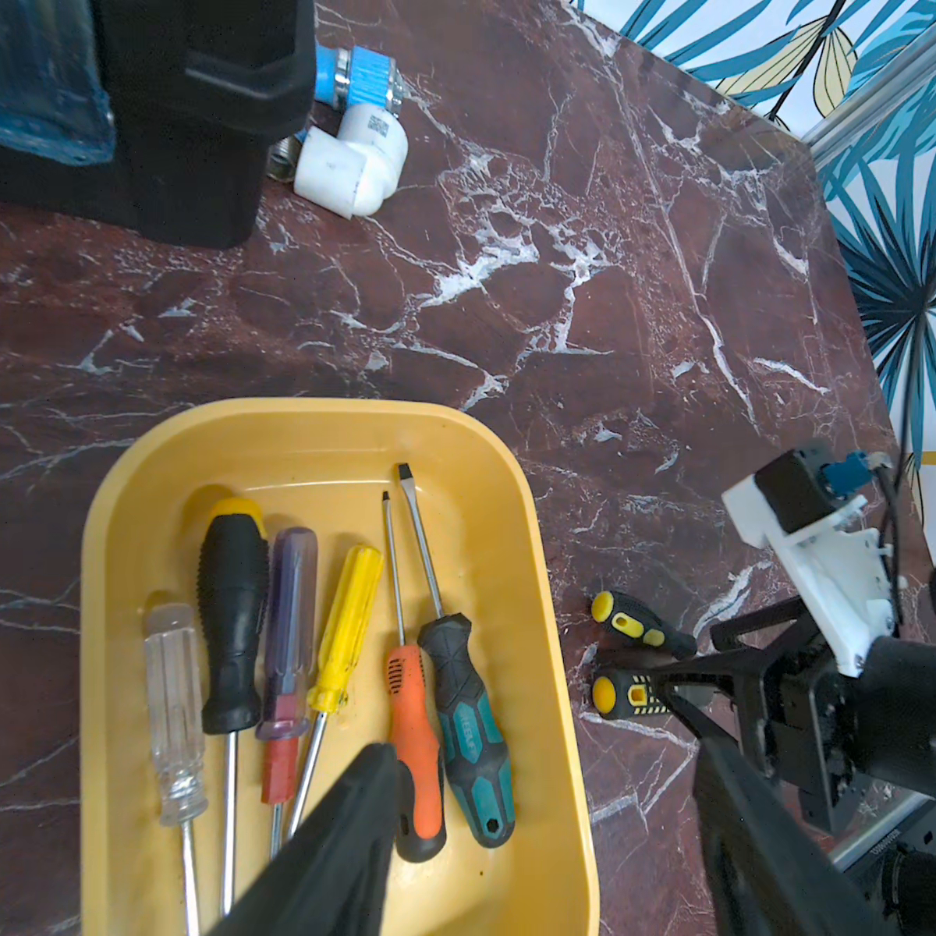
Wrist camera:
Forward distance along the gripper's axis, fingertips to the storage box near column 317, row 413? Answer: Around 133 millimetres forward.
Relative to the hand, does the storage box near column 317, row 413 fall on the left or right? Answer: Pretty sure it's left.
